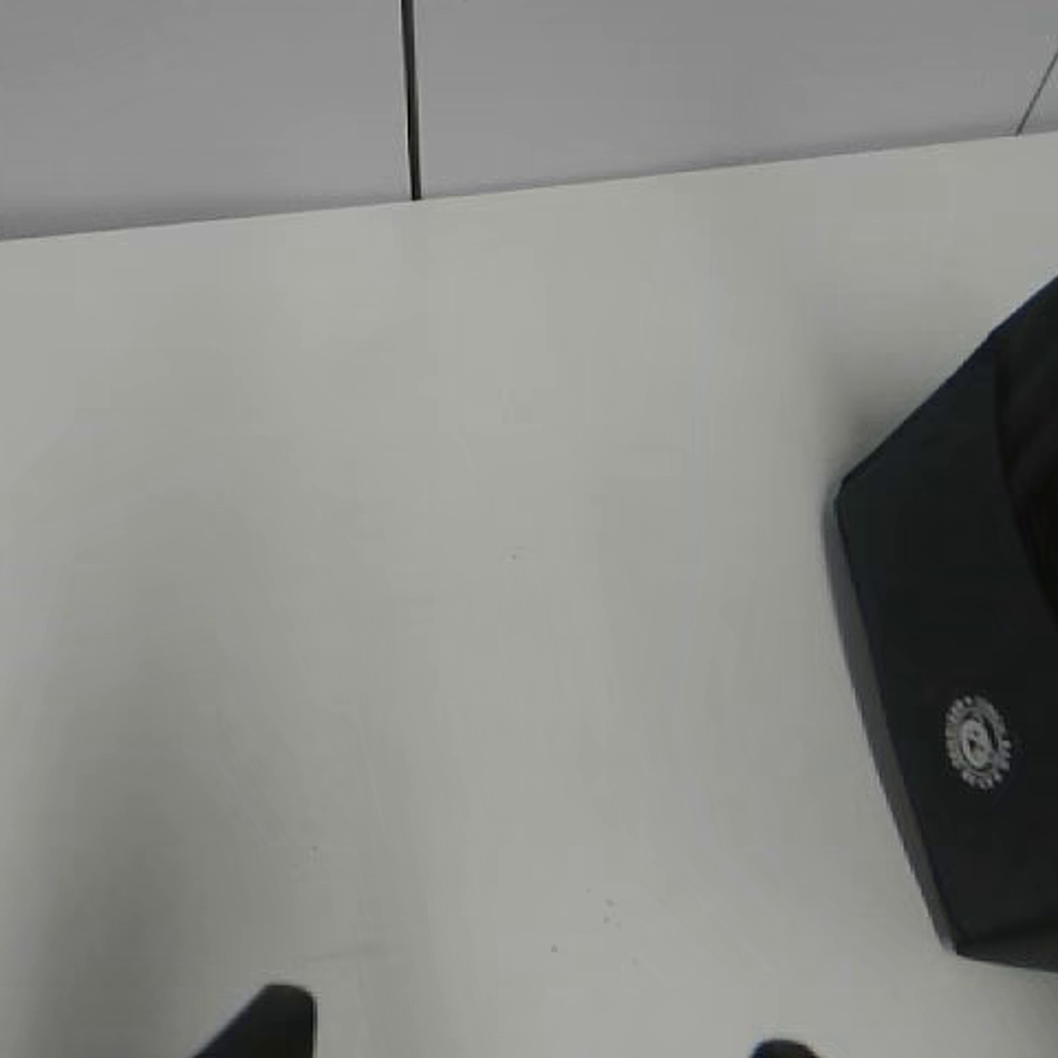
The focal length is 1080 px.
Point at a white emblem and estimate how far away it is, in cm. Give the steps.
Pixel: (975, 732)
Opposite edges: (979, 697), (979, 787)
Size in the image = 787 - 697 = 90 px
Real size ≈ 3.5 cm
Depth = focal length · real size / size in the image = 1080 · 3.5 / 90 = 42.0 cm
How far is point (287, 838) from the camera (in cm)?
46.7
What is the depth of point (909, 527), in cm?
47.8
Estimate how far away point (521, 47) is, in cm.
60.0
